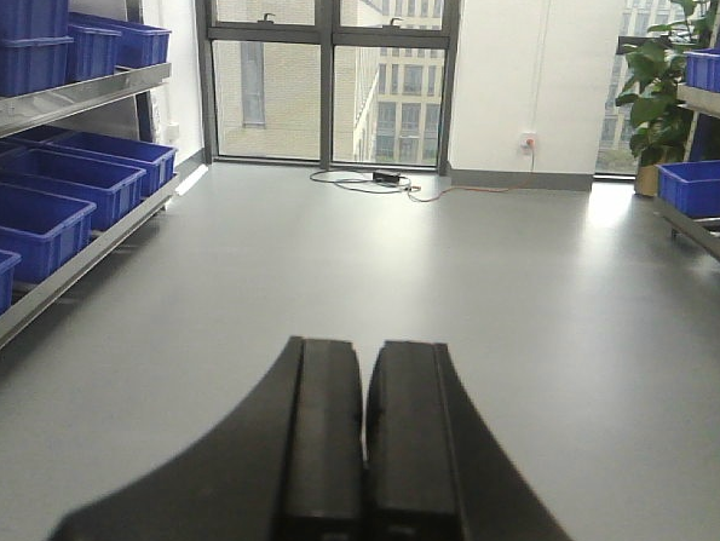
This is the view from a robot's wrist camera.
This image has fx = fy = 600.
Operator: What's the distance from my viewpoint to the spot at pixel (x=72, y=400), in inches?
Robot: 62.9 in
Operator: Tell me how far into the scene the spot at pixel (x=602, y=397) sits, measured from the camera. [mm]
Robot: 1695 mm
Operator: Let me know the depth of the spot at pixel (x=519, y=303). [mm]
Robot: 2233 mm
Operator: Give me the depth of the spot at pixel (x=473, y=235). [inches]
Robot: 115.2 in
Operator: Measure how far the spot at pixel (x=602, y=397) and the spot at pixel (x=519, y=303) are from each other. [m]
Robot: 0.591 m
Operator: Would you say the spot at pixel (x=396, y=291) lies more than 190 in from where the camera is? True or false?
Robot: false
